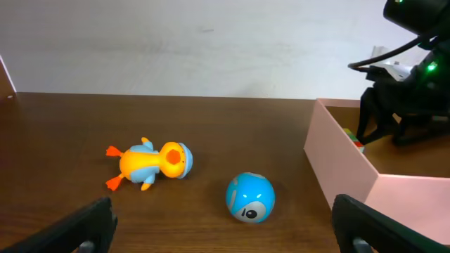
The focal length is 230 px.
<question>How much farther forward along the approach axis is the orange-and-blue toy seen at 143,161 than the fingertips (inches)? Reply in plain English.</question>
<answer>Counting only the direction the gripper points, the orange-and-blue toy seen at 143,161 is ahead of the jaw tips by 7.4 in.</answer>
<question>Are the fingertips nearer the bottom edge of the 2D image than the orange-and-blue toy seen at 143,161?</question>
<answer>Yes.</answer>
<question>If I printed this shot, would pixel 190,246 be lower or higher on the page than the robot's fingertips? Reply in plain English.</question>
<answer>In the shot, pixel 190,246 appears lower than the robot's fingertips.</answer>
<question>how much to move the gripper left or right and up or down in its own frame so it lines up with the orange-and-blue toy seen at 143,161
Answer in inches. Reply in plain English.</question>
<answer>The sideways and vertical offset from the gripper's axis to the orange-and-blue toy seen at 143,161 is 4.4 in left and 4.2 in down.</answer>
